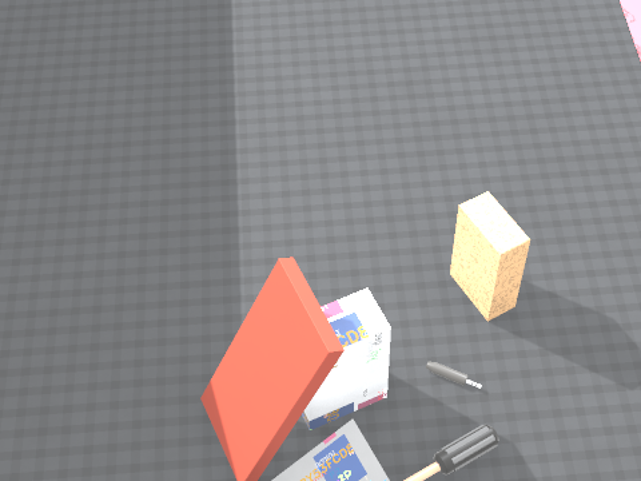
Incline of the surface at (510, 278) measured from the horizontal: 90 degrees
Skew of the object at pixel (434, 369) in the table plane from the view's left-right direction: 27 degrees
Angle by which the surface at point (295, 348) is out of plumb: 28 degrees
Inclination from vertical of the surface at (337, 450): 62 degrees
